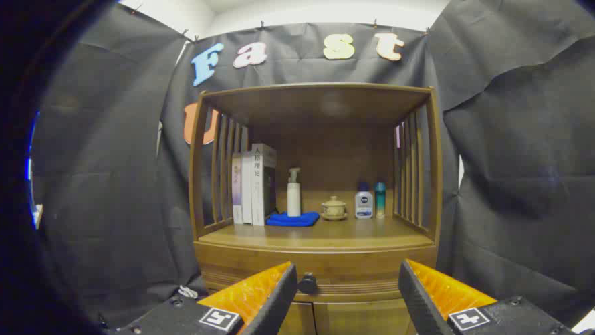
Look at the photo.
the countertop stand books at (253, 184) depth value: 62.9 centimeters
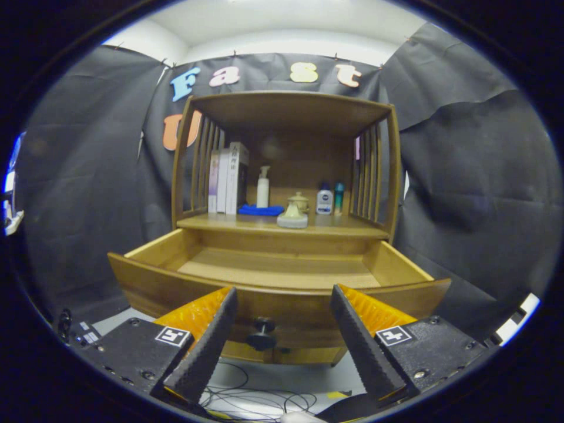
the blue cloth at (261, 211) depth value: 61.8 centimeters
